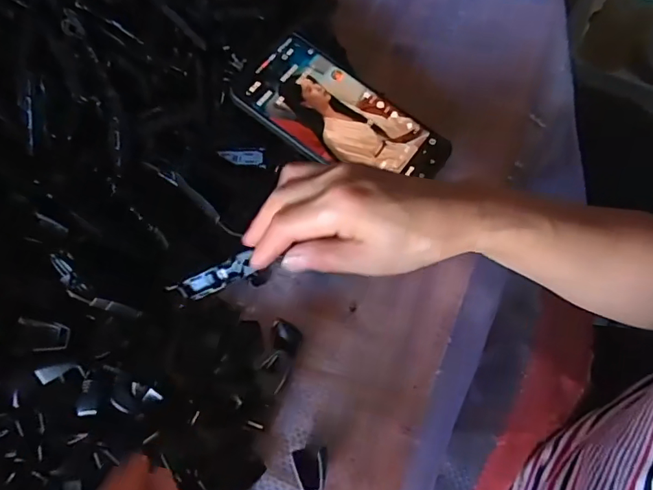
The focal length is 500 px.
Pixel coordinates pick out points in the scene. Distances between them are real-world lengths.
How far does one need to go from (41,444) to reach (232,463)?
0.109 metres

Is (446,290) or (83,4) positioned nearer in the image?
(446,290)

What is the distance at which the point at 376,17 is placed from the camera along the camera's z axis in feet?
1.535

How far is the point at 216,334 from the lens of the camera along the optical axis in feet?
1.092

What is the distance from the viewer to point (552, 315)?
425 millimetres

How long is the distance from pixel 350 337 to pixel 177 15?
0.937 ft

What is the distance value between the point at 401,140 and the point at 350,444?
0.221 meters

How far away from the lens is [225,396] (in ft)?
1.004

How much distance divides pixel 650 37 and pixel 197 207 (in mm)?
704

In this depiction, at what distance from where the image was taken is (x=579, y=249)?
12.08 inches

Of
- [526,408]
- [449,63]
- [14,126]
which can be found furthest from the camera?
[449,63]

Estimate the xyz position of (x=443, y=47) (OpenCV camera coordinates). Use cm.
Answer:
(10.5, -17.7, 44.7)

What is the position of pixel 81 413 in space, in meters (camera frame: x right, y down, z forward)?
(-0.144, 0.099, 0.293)

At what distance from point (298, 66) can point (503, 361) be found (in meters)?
0.287

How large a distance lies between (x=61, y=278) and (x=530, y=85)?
40.0cm

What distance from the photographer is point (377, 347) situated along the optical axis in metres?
0.326

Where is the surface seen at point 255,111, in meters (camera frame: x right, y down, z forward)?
(-0.053, -0.100, 0.372)

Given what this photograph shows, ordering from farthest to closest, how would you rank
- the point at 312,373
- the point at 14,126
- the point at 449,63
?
the point at 449,63, the point at 14,126, the point at 312,373

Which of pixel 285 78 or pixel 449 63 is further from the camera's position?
pixel 449 63

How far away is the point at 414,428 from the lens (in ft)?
0.993

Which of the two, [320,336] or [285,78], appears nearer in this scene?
[320,336]

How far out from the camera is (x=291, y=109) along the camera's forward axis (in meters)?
0.375

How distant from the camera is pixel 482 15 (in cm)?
46.5
